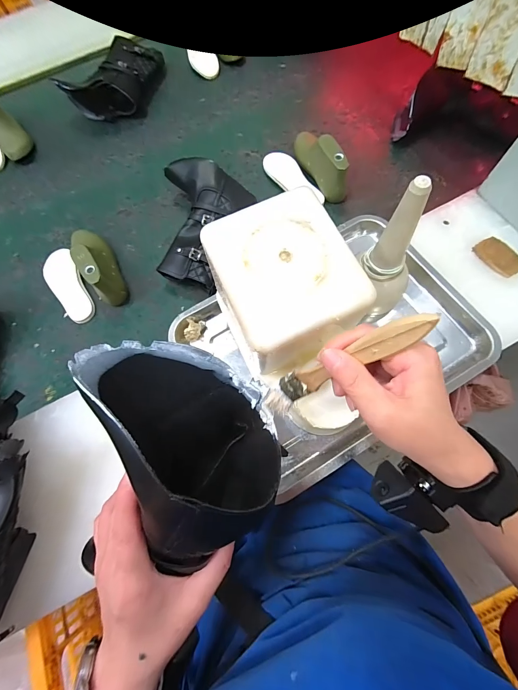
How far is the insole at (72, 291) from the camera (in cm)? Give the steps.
Opposite edges: (51, 253), (84, 323)
Physical size across the view ≈ 14.5 cm
Size in the image = √((84 - 51)² + (323 - 253)²) = 77 px
Focal length ≈ 290 px
Depth = focal length × physical size / size in the image = 290 × 14.5 / 77 = 54.6 cm
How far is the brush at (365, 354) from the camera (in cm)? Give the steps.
Opposite edges: (265, 404), (436, 314)
Physical size across the view ≈ 13.5 cm
Size in the image = √((436 - 265)² + (404 - 314)²) = 193 px
Depth = focal length × physical size / size in the image = 290 × 13.5 / 193 = 20.3 cm
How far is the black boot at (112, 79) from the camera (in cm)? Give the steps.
Opposite edges: (78, 108), (161, 52)
Physical size across the view ≈ 23.6 cm
Size in the image = √((161 - 78)² + (108 - 52)²) = 100 px
Depth = focal length × physical size / size in the image = 290 × 23.6 / 100 = 68.4 cm
